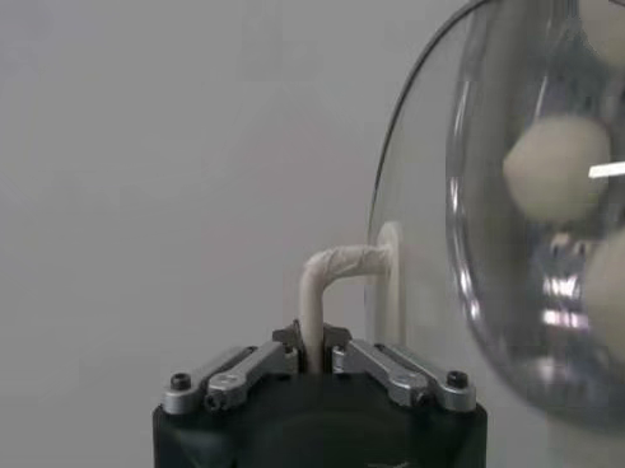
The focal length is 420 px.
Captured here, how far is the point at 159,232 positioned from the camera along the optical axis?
53.3 centimetres

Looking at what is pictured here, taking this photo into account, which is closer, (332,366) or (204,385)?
(204,385)

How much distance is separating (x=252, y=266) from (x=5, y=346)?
32.6cm

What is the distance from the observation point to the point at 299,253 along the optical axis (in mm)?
548

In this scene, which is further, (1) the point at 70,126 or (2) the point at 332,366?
(1) the point at 70,126

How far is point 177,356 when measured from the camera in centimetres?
53.0

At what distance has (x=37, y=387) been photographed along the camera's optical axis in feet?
1.662

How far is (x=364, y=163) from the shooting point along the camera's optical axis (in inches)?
22.07

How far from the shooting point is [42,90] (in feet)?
1.651

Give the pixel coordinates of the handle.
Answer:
(321,286)

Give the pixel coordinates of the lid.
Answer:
(474,75)

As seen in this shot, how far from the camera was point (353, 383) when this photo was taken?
6.58 inches

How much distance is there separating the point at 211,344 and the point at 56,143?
12.70 inches

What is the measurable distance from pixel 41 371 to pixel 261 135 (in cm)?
41.6

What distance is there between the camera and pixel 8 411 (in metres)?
0.502

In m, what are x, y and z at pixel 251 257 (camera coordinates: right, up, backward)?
(-0.080, -0.031, -0.543)

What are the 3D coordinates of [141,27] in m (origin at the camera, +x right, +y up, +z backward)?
(-0.219, 0.265, -0.522)

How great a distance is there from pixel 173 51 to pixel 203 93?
0.212ft

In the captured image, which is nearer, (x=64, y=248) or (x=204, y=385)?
(x=204, y=385)
